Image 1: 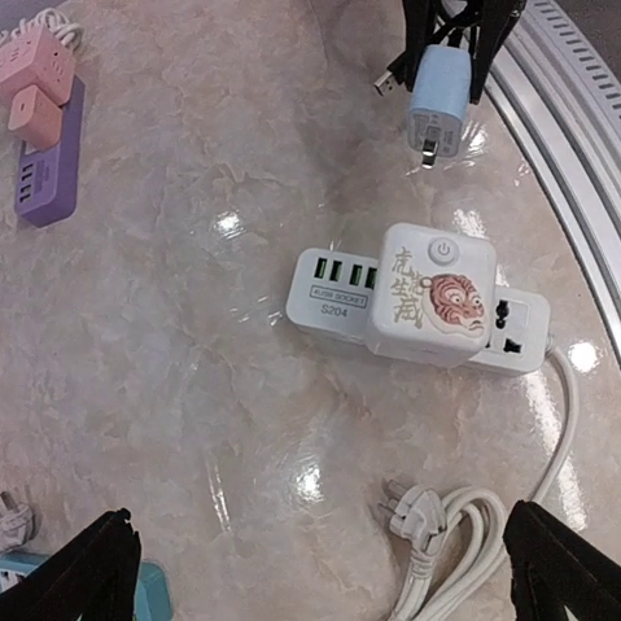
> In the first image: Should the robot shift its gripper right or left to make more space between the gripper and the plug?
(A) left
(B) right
A
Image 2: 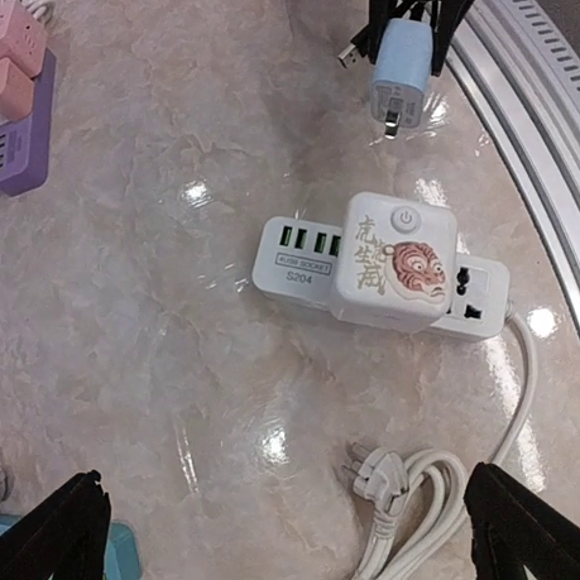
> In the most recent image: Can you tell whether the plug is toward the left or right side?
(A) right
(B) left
A
